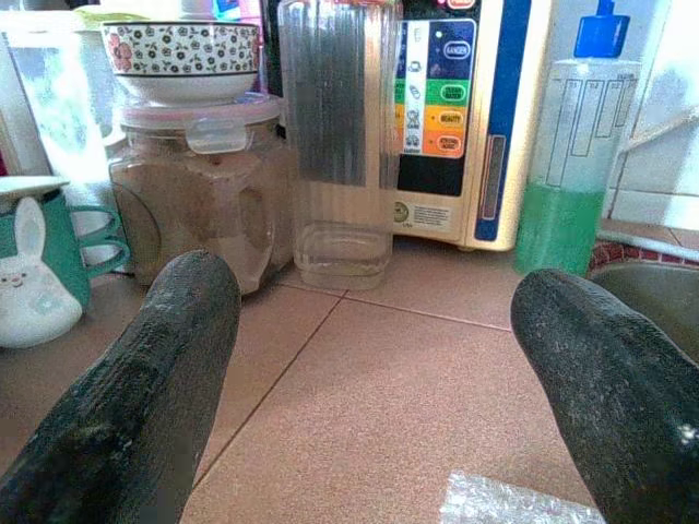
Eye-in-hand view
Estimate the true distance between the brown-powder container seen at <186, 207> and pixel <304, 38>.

around 14.1 cm

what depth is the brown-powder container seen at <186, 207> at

around 30.8 cm

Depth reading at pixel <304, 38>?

around 29.1 cm

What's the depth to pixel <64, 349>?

around 29.8 cm

